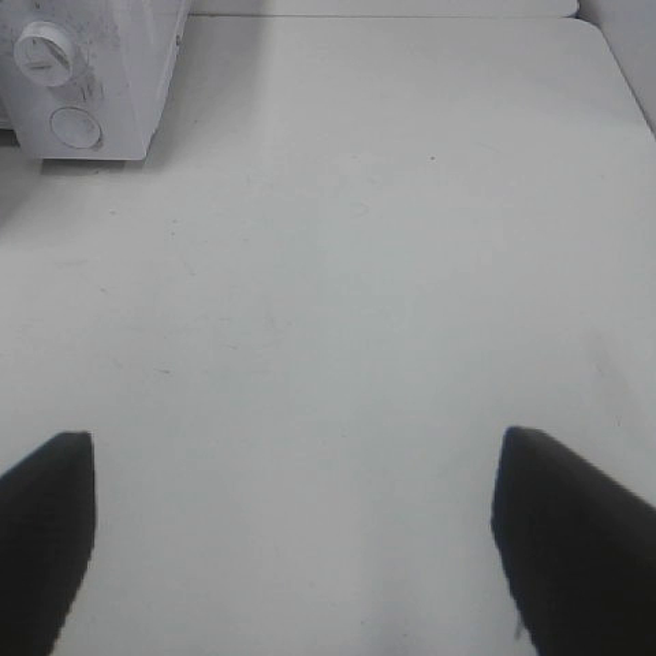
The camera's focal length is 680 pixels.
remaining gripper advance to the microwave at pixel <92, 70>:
38.7cm
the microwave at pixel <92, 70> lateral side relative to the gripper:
Left
